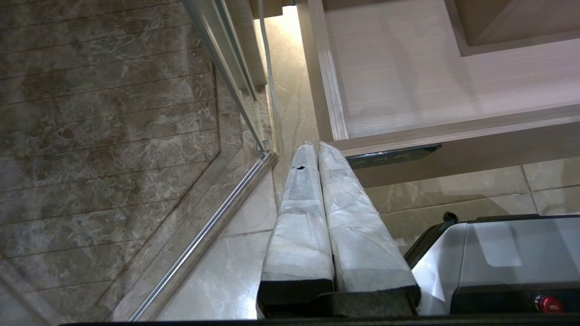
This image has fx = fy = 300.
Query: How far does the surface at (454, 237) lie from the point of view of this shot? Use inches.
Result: 15.6 inches
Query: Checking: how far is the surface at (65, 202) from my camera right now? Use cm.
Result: 65.8 centimeters
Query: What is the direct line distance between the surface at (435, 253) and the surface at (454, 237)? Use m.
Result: 0.035 meters
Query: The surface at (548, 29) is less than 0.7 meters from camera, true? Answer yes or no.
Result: yes
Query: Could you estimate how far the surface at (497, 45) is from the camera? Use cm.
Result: 44.9 centimeters
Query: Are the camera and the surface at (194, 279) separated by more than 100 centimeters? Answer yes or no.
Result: no
